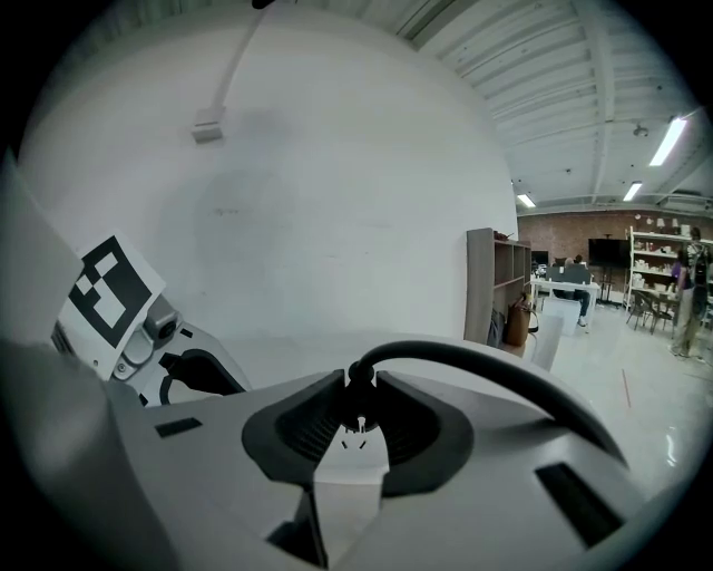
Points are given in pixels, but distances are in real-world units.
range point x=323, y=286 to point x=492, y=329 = 32.1 in
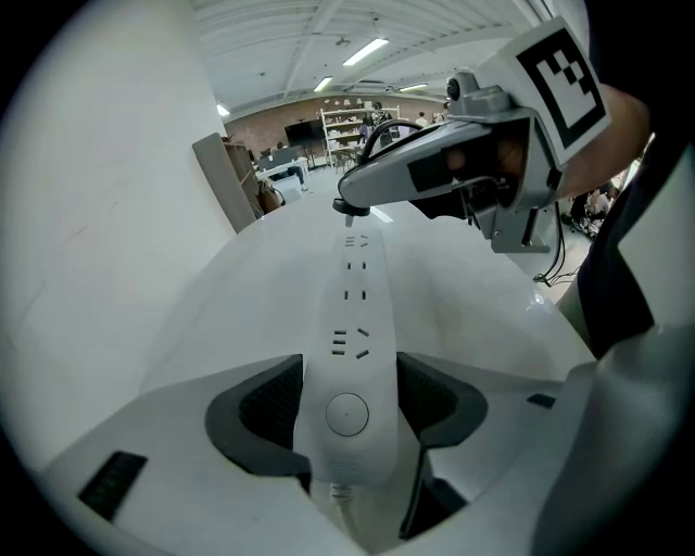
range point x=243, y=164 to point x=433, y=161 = 50.0 in
